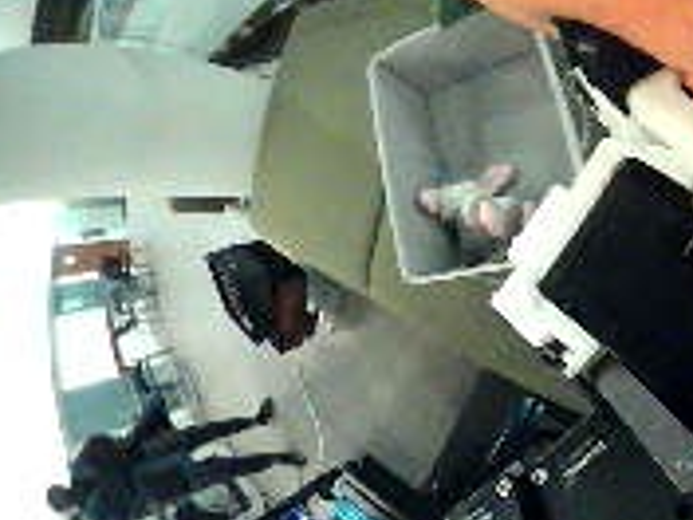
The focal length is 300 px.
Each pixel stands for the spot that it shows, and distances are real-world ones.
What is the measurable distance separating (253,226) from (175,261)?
131.47 inches

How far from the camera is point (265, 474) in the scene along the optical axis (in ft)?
7.976

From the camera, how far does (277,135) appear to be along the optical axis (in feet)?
2.920

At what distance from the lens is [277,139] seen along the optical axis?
0.893 meters

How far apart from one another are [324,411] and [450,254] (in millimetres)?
1448

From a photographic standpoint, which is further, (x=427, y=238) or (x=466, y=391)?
(x=466, y=391)

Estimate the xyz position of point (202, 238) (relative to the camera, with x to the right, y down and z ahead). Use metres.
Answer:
(-1.398, -0.226, 2.849)

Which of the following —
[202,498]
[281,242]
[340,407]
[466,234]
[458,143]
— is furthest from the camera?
[202,498]

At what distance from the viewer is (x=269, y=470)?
7.632 ft

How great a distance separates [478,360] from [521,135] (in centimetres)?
39.5

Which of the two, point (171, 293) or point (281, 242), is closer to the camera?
point (281, 242)

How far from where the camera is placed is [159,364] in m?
4.585

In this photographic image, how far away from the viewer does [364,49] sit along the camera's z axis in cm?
63.3

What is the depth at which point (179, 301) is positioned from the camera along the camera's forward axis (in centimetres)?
370.6

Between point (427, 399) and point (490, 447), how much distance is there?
20.97 inches

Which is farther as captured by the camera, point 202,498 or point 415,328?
point 202,498

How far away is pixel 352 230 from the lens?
68.7cm

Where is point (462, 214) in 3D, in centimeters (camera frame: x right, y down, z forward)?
(16.4, -6.9, 40.5)

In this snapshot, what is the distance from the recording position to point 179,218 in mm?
3525

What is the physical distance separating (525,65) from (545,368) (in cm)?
50.2

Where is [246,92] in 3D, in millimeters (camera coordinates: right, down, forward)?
(-421, -656, 1106)

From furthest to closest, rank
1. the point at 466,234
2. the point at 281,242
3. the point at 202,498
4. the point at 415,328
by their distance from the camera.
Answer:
the point at 202,498 → the point at 415,328 → the point at 281,242 → the point at 466,234

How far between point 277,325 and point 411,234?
924mm
